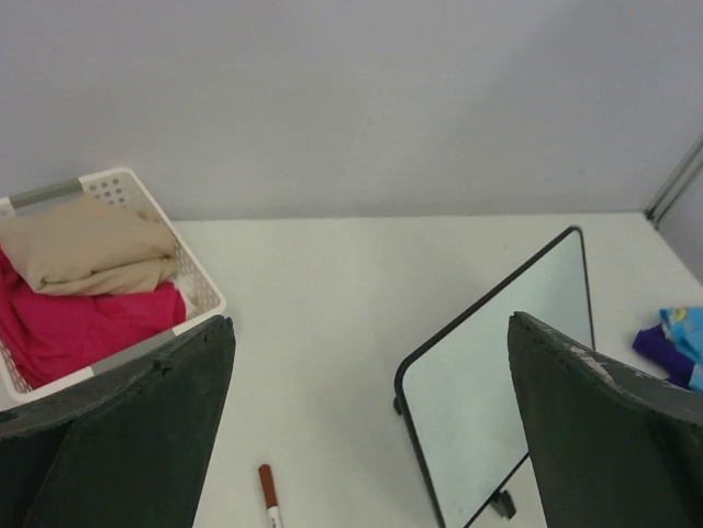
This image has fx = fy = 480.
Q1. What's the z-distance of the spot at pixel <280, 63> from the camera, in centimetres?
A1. 58.6 cm

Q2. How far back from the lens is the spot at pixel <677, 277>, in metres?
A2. 0.767 m

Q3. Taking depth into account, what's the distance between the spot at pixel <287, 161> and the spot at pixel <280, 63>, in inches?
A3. 5.7 in

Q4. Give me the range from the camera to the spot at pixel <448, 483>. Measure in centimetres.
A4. 42.3 cm

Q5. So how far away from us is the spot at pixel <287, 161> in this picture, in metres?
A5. 0.692 m

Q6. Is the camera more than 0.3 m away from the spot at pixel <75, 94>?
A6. yes

